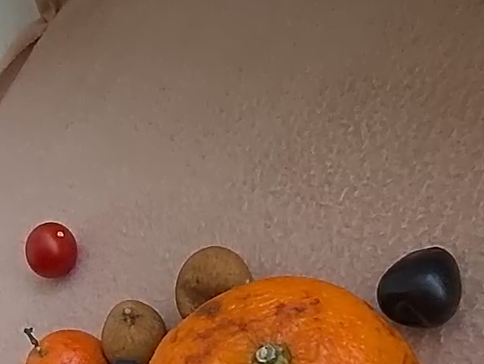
Getting the dark fruit at (419, 293) to the red tomato at (50, 249) means moving it which way on screen, right or left? left
If a person carried the red tomato at (50, 249) to the dark fruit at (419, 293), would they be moving it farther from the camera or closer to the camera? closer
Does the dark fruit at (419, 293) stay within the width that fits between gripper fingers opened to 12 mm? (yes/no) no
